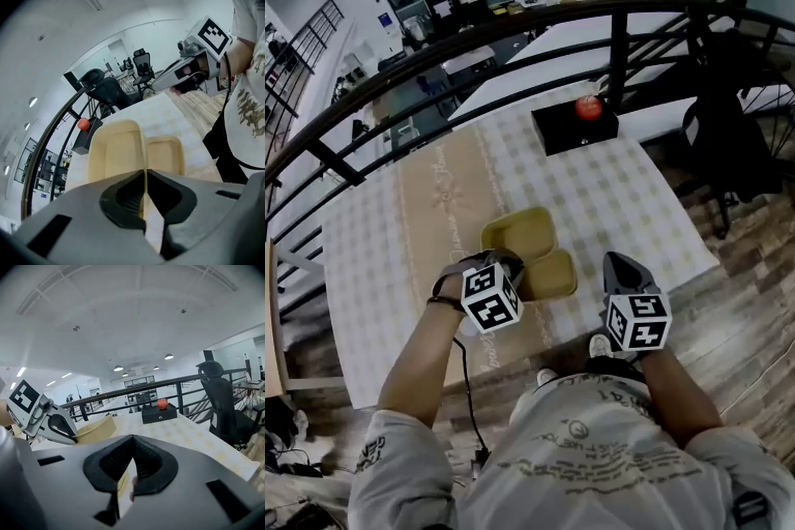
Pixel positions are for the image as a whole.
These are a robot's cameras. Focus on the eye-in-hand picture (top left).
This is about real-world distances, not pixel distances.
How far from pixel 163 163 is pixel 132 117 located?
331mm

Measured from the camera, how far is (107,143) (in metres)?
0.164

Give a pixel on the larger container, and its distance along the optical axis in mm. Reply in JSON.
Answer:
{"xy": [113, 155], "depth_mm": 156}

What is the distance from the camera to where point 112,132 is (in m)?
0.157

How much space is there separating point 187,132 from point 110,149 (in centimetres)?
28.1

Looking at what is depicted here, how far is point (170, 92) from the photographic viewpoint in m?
1.747

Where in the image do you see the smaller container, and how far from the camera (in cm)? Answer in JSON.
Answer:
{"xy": [164, 155], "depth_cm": 21.8}

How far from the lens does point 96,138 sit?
15.9 cm

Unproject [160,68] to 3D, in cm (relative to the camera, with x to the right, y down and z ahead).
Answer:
(117.9, -293.3, 285.1)

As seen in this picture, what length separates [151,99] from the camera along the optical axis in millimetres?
498

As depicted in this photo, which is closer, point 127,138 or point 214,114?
point 127,138

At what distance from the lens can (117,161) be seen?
152 mm

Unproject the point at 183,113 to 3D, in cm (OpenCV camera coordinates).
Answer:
(91.8, -36.2, 123.4)

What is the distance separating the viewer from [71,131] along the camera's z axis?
0.821 metres

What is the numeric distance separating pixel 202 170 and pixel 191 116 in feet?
4.262

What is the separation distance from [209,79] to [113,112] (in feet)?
4.181

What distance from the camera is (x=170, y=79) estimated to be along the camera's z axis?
125 millimetres

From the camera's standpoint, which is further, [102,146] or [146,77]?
[146,77]

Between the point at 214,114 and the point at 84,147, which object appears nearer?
the point at 84,147
